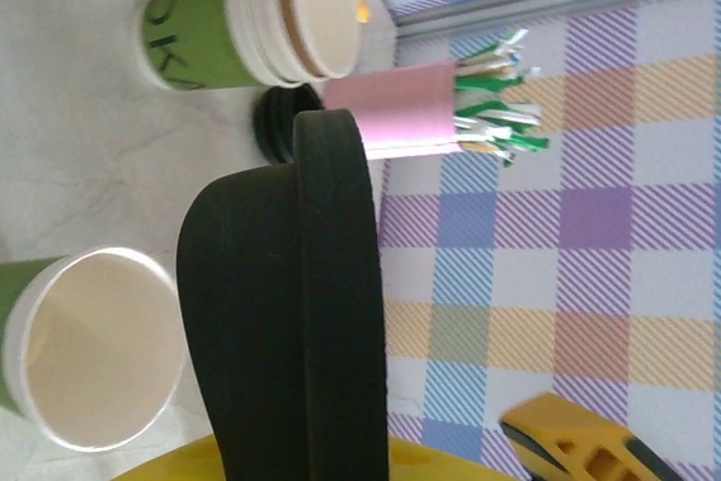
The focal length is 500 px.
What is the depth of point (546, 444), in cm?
16.4
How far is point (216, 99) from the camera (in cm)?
43.1
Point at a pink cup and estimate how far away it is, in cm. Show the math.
Position in the image: (400, 108)
Edge pixels: (389, 71), (398, 156)
Apparent span = √((398 - 389)² + (156 - 71)²) = 85 px
True span ≈ 9.6 cm
Depth = focal length × true span / apparent span = 500 × 9.6 / 85 = 56.5 cm
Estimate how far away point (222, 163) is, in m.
0.442
